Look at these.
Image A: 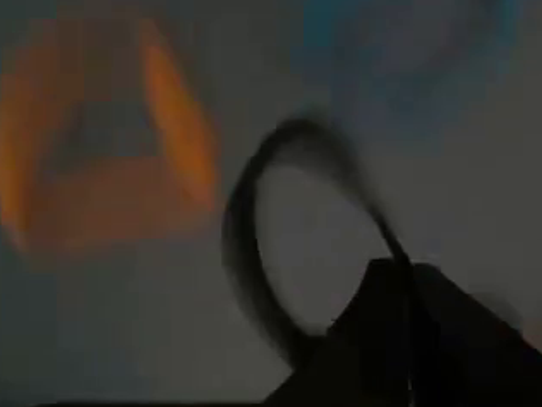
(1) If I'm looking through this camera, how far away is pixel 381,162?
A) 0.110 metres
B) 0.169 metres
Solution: B) 0.169 metres
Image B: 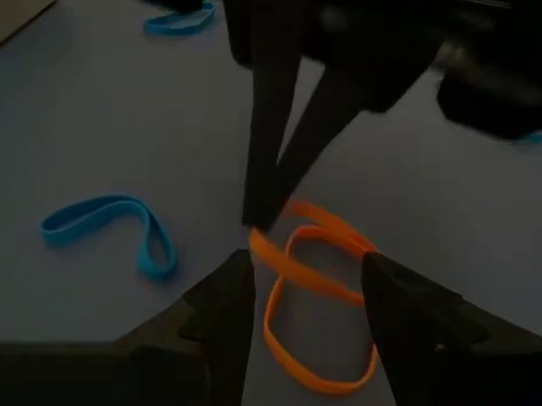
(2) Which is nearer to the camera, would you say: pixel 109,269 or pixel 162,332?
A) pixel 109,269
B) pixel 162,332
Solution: B) pixel 162,332
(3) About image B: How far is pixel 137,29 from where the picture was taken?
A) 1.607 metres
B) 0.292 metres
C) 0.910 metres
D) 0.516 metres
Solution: B) 0.292 metres
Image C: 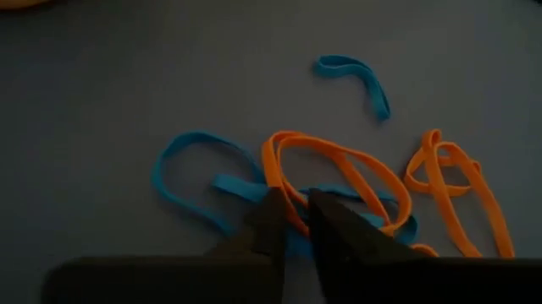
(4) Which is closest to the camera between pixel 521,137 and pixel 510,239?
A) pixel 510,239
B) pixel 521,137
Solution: A) pixel 510,239
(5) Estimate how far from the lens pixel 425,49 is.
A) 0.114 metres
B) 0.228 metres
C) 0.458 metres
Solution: B) 0.228 metres
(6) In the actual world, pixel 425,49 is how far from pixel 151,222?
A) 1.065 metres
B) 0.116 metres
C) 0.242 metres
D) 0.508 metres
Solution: C) 0.242 metres
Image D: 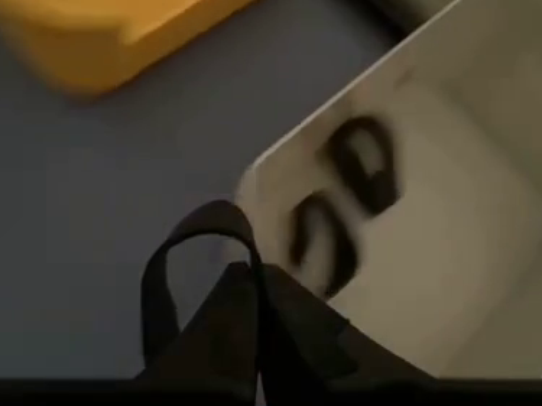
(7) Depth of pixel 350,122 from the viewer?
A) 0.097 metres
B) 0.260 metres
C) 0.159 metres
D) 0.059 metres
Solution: B) 0.260 metres
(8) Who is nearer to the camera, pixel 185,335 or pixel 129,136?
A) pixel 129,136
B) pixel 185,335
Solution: B) pixel 185,335
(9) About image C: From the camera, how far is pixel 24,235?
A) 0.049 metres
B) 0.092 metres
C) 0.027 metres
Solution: B) 0.092 metres
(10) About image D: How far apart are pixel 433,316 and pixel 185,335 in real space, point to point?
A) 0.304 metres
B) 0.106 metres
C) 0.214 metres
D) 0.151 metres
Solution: C) 0.214 metres
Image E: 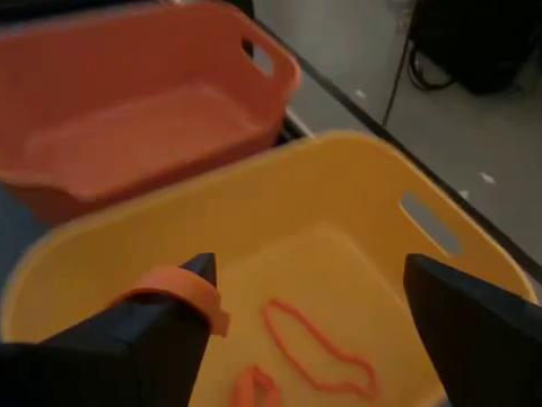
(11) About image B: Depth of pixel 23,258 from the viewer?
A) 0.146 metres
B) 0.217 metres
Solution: A) 0.146 metres
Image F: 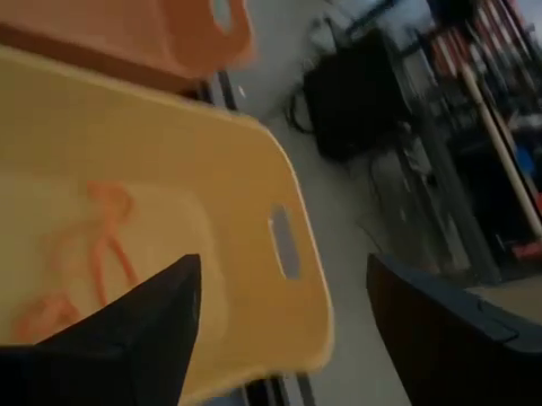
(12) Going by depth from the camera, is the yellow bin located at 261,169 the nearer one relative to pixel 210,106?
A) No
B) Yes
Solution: B) Yes
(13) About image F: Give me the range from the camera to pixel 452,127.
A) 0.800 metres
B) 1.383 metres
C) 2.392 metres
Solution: C) 2.392 metres
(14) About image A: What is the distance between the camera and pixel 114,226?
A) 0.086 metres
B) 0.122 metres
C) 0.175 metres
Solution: C) 0.175 metres
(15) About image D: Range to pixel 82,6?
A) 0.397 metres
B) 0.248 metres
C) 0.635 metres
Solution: B) 0.248 metres
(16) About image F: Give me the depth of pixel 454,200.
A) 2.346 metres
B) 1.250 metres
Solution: A) 2.346 metres
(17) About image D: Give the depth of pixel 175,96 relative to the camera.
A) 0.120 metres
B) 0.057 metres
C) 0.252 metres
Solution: C) 0.252 metres
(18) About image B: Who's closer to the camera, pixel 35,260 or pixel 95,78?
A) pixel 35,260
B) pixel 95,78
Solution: A) pixel 35,260
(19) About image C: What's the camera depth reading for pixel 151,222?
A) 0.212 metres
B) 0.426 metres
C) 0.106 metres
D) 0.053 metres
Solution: C) 0.106 metres
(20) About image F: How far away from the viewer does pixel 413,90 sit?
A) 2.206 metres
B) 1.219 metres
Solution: A) 2.206 metres
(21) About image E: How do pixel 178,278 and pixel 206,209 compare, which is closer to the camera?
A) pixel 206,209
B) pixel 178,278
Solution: B) pixel 178,278
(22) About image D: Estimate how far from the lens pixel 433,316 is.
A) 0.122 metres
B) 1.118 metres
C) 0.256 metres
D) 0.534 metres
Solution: C) 0.256 metres
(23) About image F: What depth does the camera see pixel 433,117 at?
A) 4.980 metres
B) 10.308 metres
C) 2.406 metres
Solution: C) 2.406 metres
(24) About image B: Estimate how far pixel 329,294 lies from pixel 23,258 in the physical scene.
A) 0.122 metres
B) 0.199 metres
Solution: A) 0.122 metres
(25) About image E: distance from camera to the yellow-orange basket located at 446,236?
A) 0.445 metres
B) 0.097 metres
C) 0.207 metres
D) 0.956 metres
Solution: C) 0.207 metres
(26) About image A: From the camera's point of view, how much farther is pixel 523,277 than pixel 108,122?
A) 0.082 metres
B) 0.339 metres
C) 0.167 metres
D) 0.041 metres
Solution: D) 0.041 metres
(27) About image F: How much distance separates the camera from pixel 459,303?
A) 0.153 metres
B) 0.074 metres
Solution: B) 0.074 metres
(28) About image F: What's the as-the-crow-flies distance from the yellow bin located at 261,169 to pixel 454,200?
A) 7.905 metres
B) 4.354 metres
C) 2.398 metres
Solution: C) 2.398 metres
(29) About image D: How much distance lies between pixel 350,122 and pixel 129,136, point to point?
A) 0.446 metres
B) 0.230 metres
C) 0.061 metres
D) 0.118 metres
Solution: D) 0.118 metres
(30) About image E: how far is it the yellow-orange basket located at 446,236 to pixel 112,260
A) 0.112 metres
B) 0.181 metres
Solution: B) 0.181 metres
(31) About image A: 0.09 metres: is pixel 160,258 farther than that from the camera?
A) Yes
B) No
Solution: A) Yes
